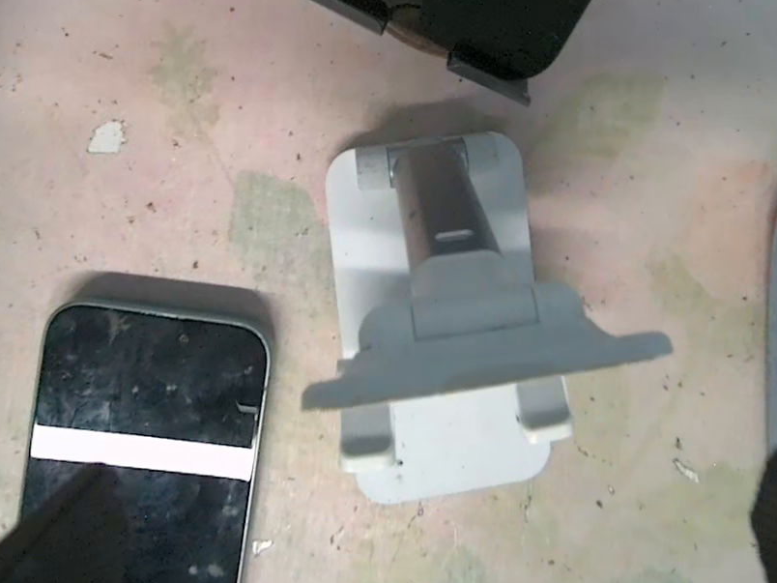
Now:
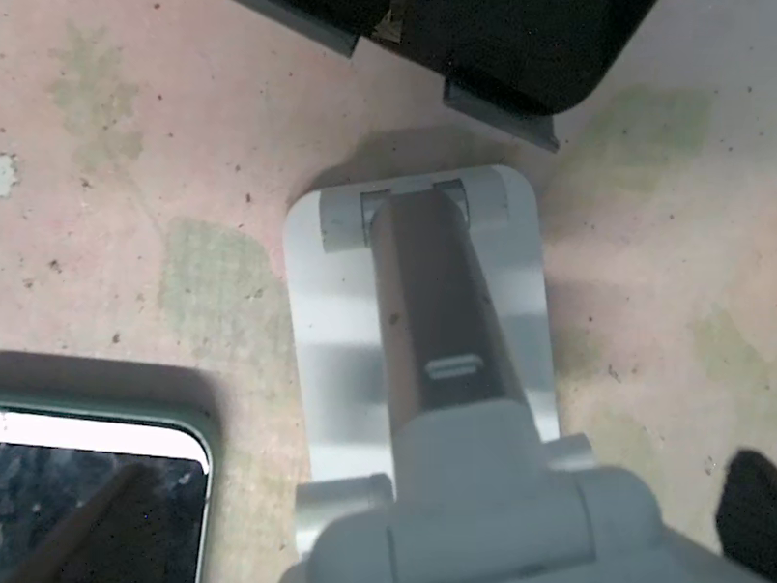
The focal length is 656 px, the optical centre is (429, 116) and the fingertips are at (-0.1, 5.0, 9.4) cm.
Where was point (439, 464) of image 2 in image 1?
[442, 280]
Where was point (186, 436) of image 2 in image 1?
[250, 335]
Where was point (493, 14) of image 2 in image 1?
out of view
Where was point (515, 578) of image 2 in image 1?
[488, 331]
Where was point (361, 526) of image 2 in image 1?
[392, 307]
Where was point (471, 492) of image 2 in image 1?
[462, 291]
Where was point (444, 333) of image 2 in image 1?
[446, 215]
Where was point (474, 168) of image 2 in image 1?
[474, 134]
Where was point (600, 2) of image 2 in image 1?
out of view
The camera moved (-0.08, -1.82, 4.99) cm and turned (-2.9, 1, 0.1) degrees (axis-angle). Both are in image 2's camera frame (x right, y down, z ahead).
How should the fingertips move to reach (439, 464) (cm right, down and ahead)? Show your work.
In image 1: (442, 280)
Lens distortion: small
With the camera's turn undone = (442, 280) rotated by (2.9, -1, -0.1) degrees = (431, 245)
Disparity in y = 245 - 464 = -219 px
Pixels from centre = 245 - 116 = 129 px
Depth = (focal length × move down - pixels from centre × move ahead) / disparity = (656 × (-1.82) - 129 × 4.99) / (-219) = (-1193.92 - 643.71) / (-219) = -1837.63 / (-219) = 8.4 cm
Right of the camera ≈ 0.1 cm
Down from the camera ≈ 4.1 cm
Offset = (right, down, depth) - fingertips = (0.1, 4.1, 8.4) - (-0.1, 5.0, 9.4) = (0.2, -0.9, -1.0) cm
Would the fingertips close on that exact spot? maybe
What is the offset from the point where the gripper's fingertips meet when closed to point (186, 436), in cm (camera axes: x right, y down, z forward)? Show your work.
In image 1: (250, 335)
Lens distortion: small
With the camera's turn undone = (250, 335) rotated by (2.9, -1, -0.1) degrees = (241, 300)
Disparity in y = 300 - 436 = -136 px
Pixels from centre = 300 - 116 = 184 px
Depth = (focal length × move down - pixels from centre × move ahead) / disparity = (656 × (-1.82) - 184 × 4.99) / (-136) = (-1193.92 - 918.16) / (-136) = -2112.08 / (-136) = 15.5 cm
Right of the camera ≈ -5.8 cm
Down from the camera ≈ 7.1 cm
Offset = (right, down, depth) - fingertips = (-5.8, 7.1, 15.5) - (-0.1, 5.0, 9.4) = (-5.7, 2.1, 6.1) cm
Would the fingertips close on that exact spot? no
